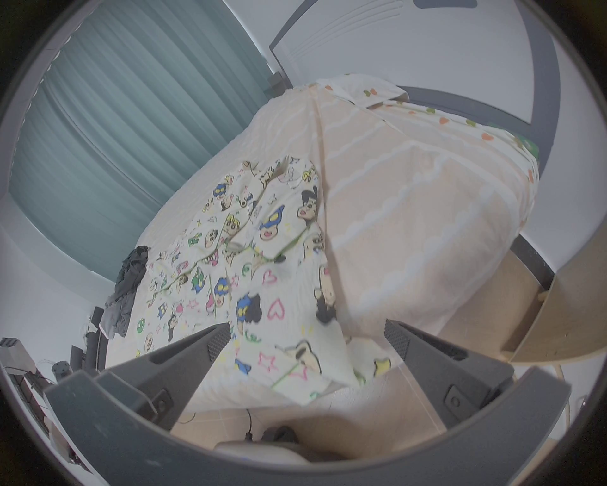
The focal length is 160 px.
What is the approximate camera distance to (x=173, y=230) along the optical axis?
1.927 ft

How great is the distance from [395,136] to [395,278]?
25.2 cm

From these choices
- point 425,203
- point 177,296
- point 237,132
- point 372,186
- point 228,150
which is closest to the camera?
point 425,203

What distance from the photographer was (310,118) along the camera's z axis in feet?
1.072

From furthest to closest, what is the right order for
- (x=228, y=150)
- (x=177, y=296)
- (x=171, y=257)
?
(x=228, y=150) → (x=171, y=257) → (x=177, y=296)

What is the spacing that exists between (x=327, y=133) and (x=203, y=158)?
1.581m

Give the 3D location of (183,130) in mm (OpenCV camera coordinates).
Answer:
(-1085, -1025, 1094)

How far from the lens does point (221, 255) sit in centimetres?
28.4

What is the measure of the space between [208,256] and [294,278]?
22.3 centimetres

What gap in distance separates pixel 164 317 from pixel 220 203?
0.319m

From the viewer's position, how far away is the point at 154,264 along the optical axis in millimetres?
430

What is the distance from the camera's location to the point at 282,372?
0.141m

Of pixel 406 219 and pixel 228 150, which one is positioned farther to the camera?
pixel 228 150

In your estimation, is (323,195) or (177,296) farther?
(177,296)

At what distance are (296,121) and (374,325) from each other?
18.06 inches

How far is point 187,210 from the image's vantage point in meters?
0.614

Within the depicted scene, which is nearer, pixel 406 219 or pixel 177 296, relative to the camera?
pixel 406 219

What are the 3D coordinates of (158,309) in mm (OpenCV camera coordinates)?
(-371, 171, 318)

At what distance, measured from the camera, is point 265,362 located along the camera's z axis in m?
0.150

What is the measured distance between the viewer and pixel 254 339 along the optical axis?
16.8cm

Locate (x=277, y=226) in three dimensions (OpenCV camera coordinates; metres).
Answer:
(-0.035, -0.023, 0.224)

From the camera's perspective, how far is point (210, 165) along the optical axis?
3.014ft

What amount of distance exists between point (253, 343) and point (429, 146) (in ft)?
1.268
